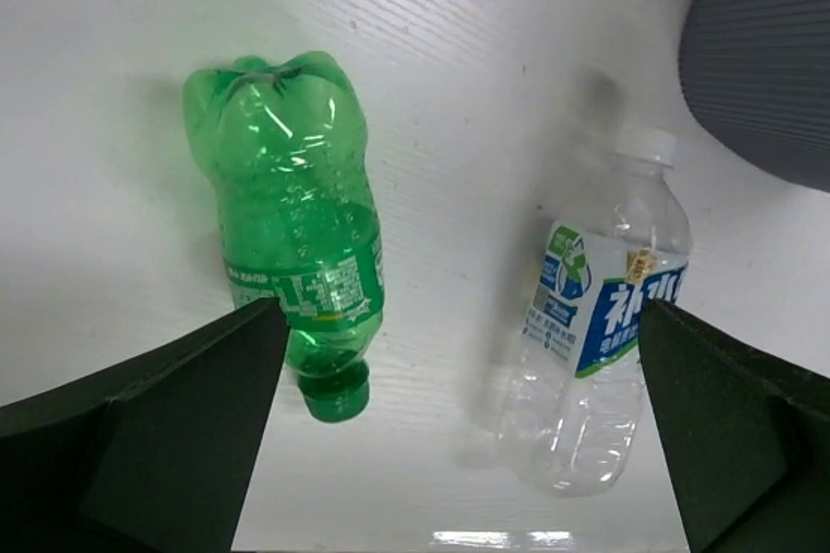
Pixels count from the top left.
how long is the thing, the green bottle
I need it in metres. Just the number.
0.160
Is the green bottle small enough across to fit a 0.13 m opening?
Yes.
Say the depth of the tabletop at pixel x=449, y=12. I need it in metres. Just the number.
0.271
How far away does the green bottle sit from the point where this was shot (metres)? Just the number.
0.208
